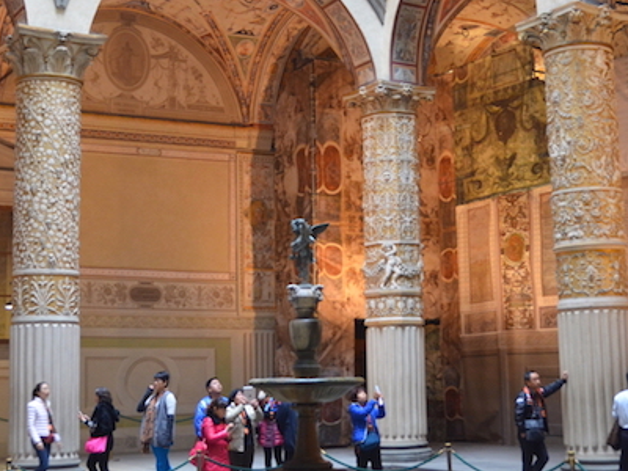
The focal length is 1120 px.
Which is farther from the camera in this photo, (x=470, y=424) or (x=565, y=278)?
(x=470, y=424)

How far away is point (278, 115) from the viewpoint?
19.7 metres

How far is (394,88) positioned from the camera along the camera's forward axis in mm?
15411

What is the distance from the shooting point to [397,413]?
1511 centimetres

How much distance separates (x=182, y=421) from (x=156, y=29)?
6.53 metres

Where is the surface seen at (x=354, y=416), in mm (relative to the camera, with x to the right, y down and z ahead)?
(405, 1813, 11409)

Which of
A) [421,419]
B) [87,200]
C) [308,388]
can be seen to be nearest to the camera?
[308,388]

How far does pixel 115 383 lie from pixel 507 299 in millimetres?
6546

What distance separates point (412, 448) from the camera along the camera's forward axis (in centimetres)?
1501

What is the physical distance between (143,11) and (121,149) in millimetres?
2349

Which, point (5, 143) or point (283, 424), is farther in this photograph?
point (5, 143)

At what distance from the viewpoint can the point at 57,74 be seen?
1349 centimetres

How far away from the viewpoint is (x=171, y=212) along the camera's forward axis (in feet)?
61.8

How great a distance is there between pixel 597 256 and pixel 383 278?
370cm

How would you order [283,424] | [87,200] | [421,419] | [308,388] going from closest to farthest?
[308,388], [283,424], [421,419], [87,200]

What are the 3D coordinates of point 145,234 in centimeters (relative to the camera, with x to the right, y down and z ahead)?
(-276, -2, 1856)

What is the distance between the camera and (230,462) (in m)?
10.8

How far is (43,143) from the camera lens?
527 inches

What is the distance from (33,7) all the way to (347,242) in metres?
7.79

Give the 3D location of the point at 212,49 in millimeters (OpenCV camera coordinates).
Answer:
(-1739, -3196, 19234)

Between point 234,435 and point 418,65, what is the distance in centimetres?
666

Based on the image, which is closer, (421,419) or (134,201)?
(421,419)

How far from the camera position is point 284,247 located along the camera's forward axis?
19.5 meters
